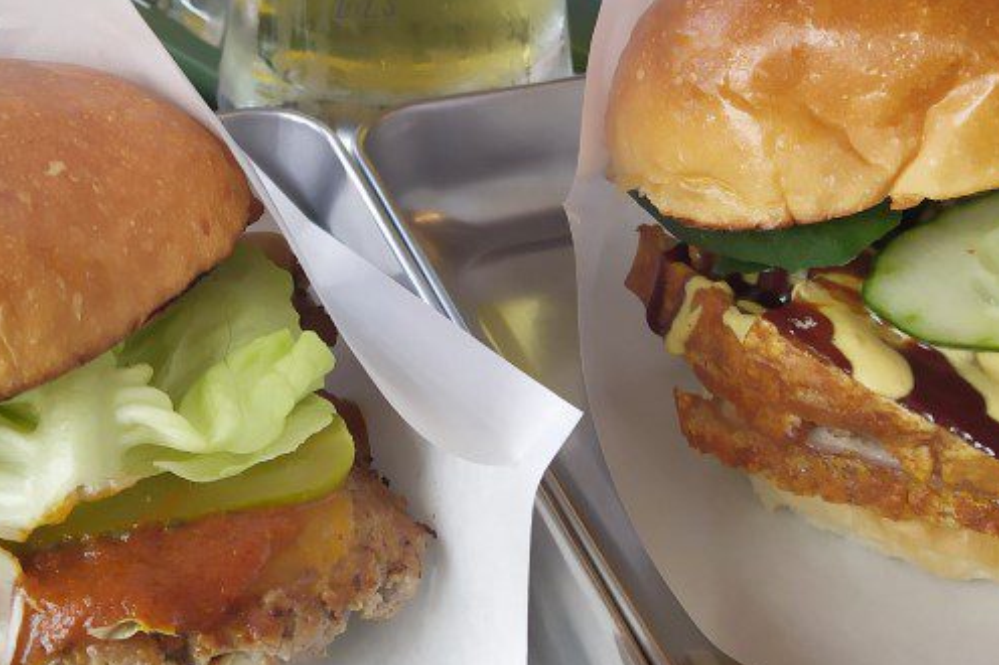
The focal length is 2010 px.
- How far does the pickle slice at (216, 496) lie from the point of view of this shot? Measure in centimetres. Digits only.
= 32.6
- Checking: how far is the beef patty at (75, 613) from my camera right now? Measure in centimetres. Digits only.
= 31.3
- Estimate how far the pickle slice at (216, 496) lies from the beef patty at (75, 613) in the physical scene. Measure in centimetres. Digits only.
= 2.9
